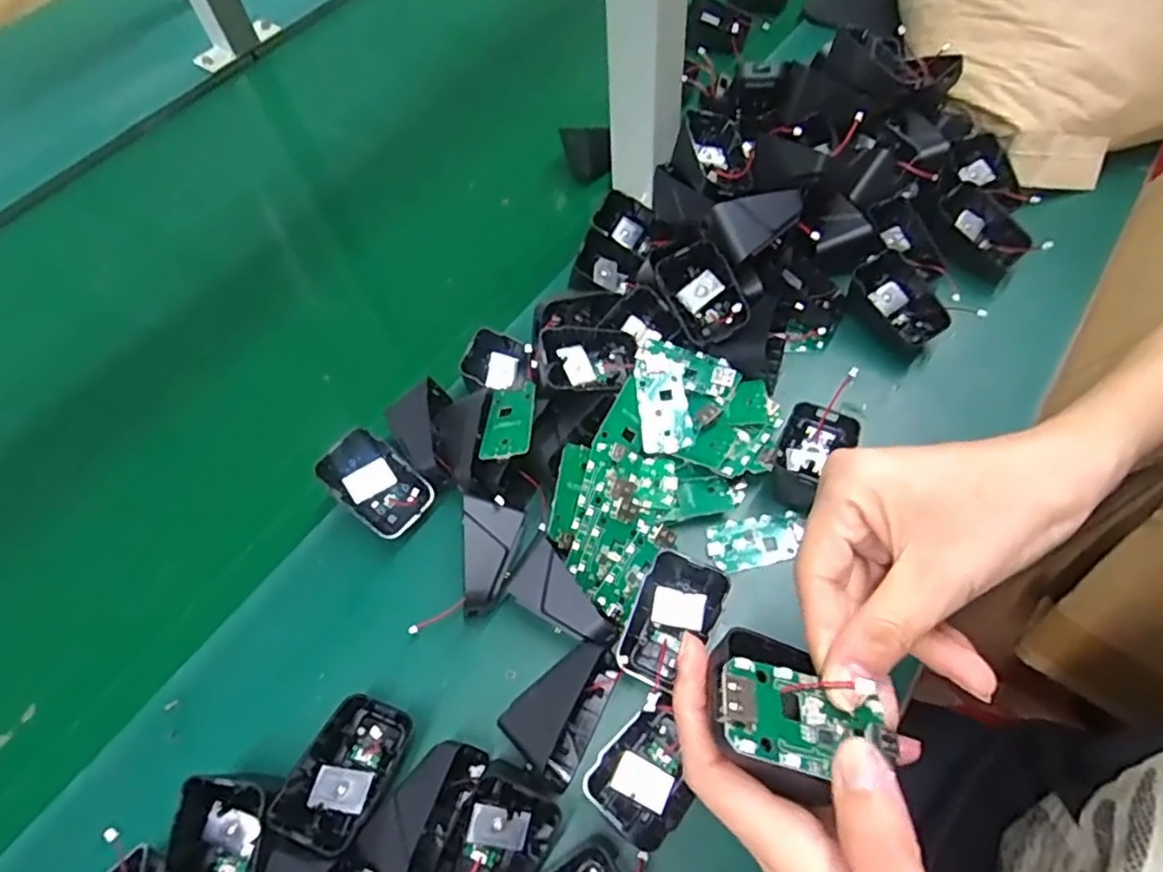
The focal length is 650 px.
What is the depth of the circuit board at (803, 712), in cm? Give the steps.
Endpoints: (714, 710), (898, 748)
True size ≈ 6.0 cm
Size in the image = √((898 - 714)² + (748 - 710)²) = 188 px
Depth = focal length · true size / size in the image = 650 · 6.0 / 188 = 20.7 cm
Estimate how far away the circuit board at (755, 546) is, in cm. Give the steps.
Endpoints: (706, 550), (802, 536)
True size ≈ 6.0 cm
Size in the image = √((802 - 706)² + (550 - 536)²) = 97 px
Depth = focal length · true size / size in the image = 650 · 6.0 / 97 = 40.2 cm
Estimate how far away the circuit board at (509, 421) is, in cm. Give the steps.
Endpoints: (533, 383), (479, 459)
True size ≈ 5.8 cm
Size in the image = √((533 - 479)² + (459 - 383)²) = 93 px
Depth = focal length · true size / size in the image = 650 · 5.8 / 93 = 40.5 cm
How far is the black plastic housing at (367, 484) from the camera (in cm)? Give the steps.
Endpoints: (335, 443), (418, 522)
True size ≈ 7.3 cm
Size in the image = √((418 - 335)² + (522 - 443)²) = 115 px
Depth = focal length · true size / size in the image = 650 · 7.3 / 115 = 41.3 cm
